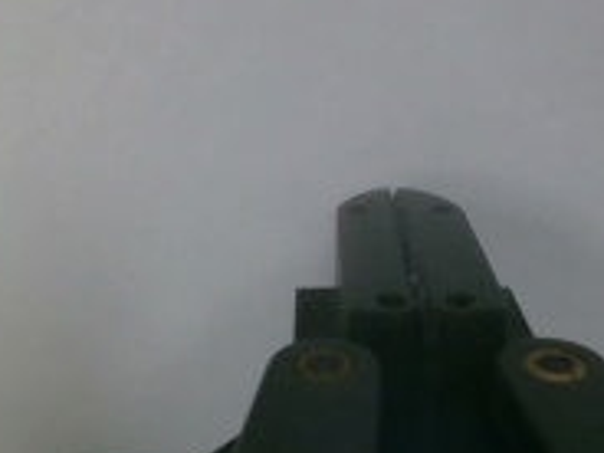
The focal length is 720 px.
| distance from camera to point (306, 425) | 0.062 m |
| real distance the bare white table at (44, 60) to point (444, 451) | 0.109 m |
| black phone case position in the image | not in view |
